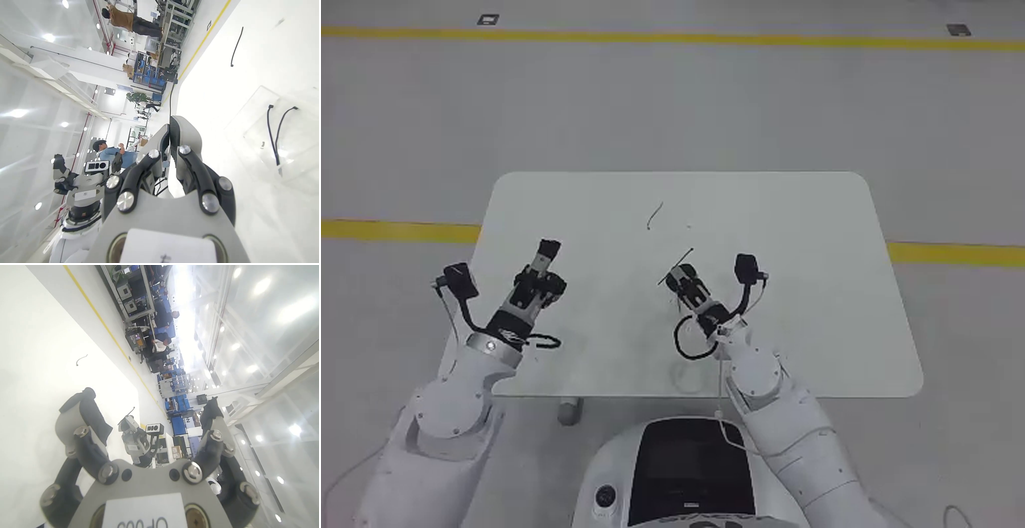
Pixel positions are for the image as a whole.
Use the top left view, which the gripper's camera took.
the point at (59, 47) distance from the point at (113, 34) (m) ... 2.9
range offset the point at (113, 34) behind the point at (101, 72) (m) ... 1.4
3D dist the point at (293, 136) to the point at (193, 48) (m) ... 3.1
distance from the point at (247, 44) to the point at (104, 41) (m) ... 7.4
